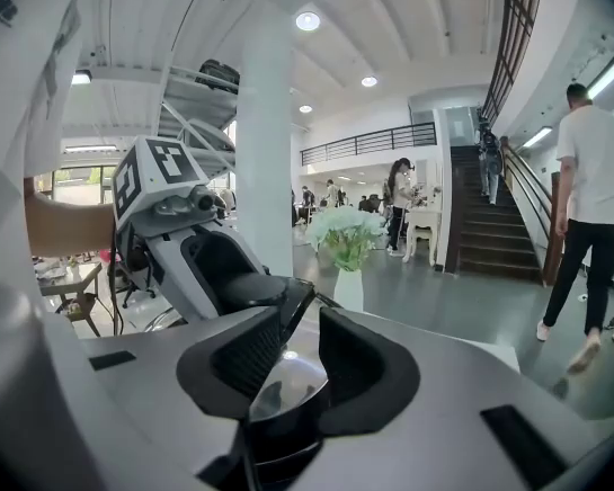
* **depth reading for the spot at pixel column 180, row 87:** 60.6 centimeters
* **which farther the spot at pixel column 326, row 86 vs the spot at pixel column 412, row 91:** the spot at pixel column 326, row 86
* **the spot at pixel column 212, row 314 z distance from camera:** 11.2 centimeters
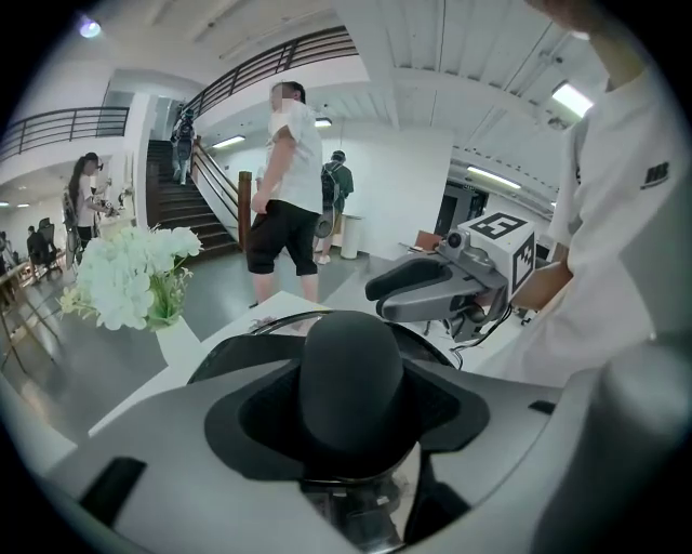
* **depth reading for the black rounded knob @ column 351, row 364:** 9.3 centimeters
* **which farther the spot at pixel column 346, row 372 vs the spot at pixel column 221, row 247:** the spot at pixel column 221, row 247
* **the spot at pixel column 335, row 298 z distance from camera:** 182.4 centimeters
